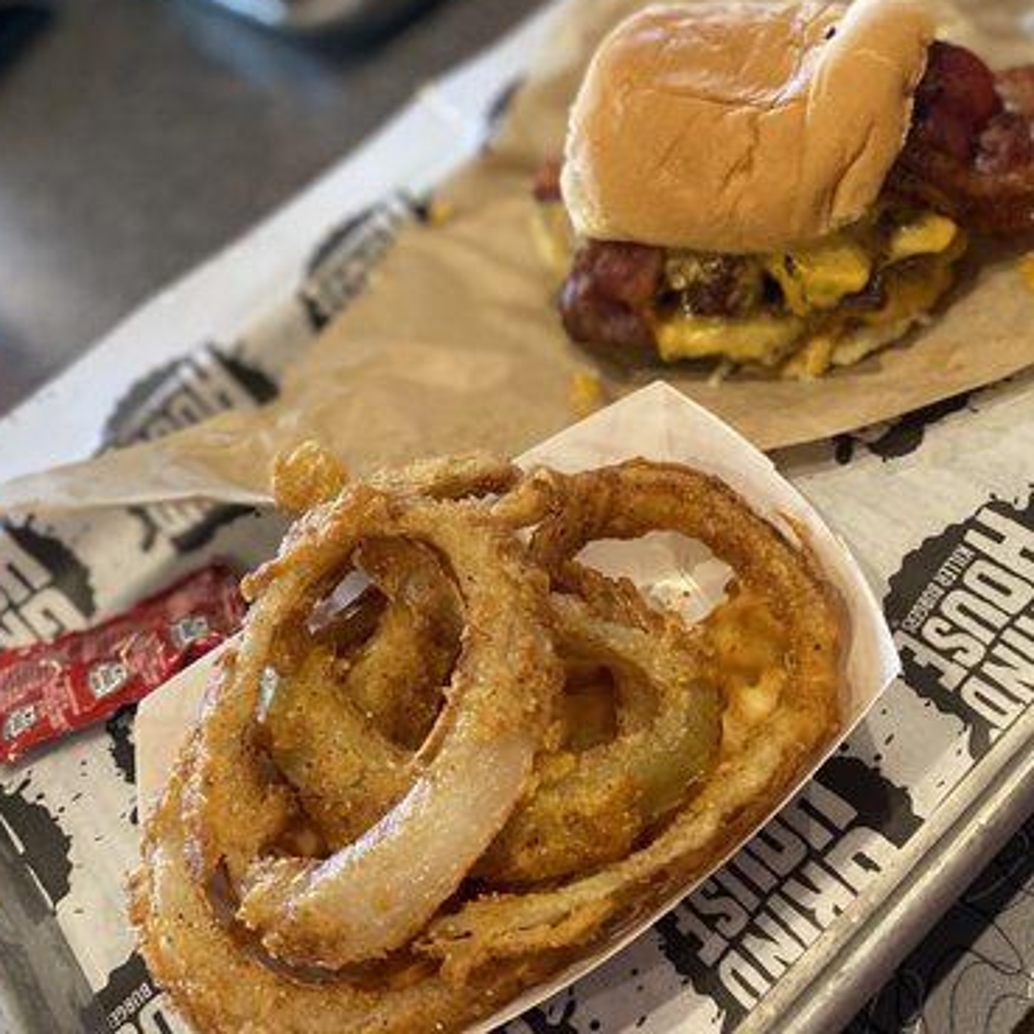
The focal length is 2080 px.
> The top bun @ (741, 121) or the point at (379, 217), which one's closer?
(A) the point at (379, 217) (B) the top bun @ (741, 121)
B
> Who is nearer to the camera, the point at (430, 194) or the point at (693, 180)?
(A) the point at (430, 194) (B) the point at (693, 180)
B
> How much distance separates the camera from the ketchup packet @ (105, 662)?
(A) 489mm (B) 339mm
A
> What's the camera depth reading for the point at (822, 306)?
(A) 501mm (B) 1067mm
A
